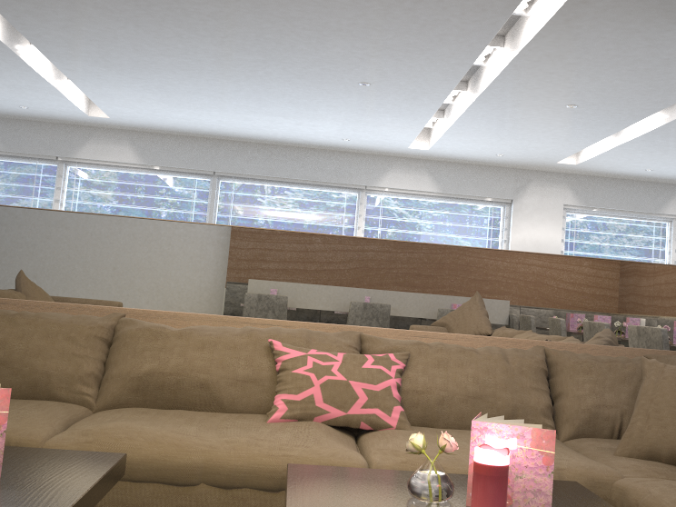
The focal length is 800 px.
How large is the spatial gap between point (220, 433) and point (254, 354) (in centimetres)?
37

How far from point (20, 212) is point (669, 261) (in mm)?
8614

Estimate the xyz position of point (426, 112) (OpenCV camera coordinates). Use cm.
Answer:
(80, -127, 715)

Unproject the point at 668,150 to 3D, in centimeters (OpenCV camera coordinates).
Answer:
(328, -102, 781)

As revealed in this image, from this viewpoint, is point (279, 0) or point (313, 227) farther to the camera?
point (313, 227)

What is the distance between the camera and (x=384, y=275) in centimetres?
292

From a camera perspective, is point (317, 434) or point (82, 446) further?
point (317, 434)

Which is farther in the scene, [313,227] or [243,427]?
[313,227]

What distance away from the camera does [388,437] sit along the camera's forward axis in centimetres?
232

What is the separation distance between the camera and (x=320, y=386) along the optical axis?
8.02ft

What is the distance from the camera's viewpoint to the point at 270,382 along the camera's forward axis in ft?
8.27

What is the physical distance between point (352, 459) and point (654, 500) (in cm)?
73

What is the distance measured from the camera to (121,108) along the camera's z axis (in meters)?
8.20

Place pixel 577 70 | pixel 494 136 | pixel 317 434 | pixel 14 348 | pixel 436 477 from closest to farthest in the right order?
pixel 436 477
pixel 317 434
pixel 14 348
pixel 577 70
pixel 494 136

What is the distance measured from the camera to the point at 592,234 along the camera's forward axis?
32.0ft

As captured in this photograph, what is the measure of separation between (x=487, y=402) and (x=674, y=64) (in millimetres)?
3604

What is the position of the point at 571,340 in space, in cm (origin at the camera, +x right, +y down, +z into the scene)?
(86, 32, 294)

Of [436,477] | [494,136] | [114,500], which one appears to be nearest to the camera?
[436,477]

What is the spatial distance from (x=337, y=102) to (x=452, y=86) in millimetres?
1237

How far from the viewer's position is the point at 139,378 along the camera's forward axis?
2493 millimetres

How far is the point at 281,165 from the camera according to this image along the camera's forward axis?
9413 millimetres

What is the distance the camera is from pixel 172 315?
2872 mm

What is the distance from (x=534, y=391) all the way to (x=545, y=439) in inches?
45.0
